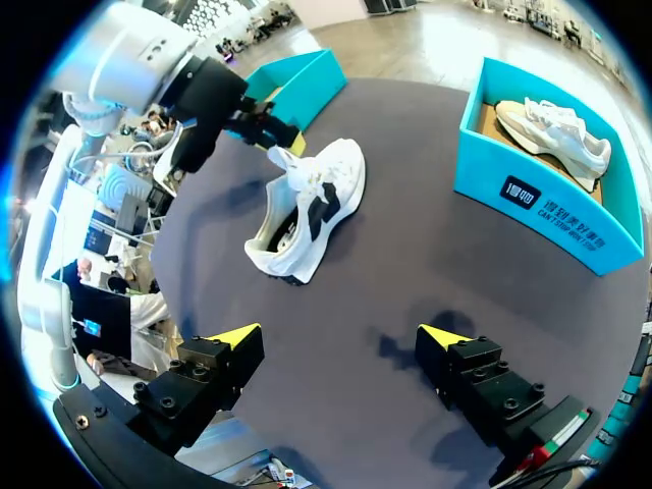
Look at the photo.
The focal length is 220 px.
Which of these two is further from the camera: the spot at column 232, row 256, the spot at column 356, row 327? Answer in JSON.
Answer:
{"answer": "spot at column 232, row 256"}
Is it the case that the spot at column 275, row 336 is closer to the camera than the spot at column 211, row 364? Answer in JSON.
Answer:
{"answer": false}
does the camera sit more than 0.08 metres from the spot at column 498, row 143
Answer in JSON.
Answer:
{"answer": true}
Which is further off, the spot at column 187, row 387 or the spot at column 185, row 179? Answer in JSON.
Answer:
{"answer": "spot at column 185, row 179"}
